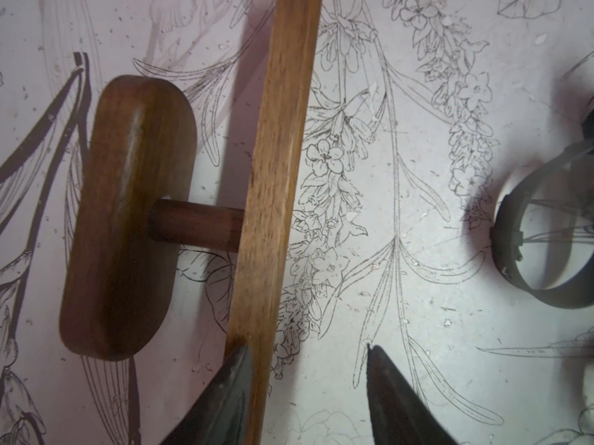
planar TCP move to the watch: right 6 inches, then up 2 inches
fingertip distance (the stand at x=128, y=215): 4 inches
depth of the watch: 5 inches
